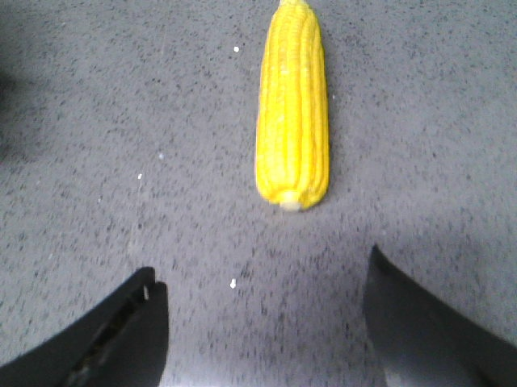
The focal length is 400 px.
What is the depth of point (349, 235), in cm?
27.4
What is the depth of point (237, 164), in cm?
30.0
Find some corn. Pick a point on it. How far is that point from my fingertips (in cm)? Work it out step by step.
Where the fingertips would meet: pixel (266, 293), depth: about 11.7 cm
Corn: pixel (292, 157), depth: about 24.7 cm
Ahead = object depth - fingertip depth = 24.7 - 11.7 = 13.0 cm
Right of the fingertips: about 1.9 cm
Down from the fingertips: about -4.8 cm
Straight-line distance = sqrt(ahead^2 + right^2 + down^2) = sqrt(13.0^2 + 1.9^2 + (-4.8)^2) = 14.0 cm
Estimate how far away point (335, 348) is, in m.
0.249
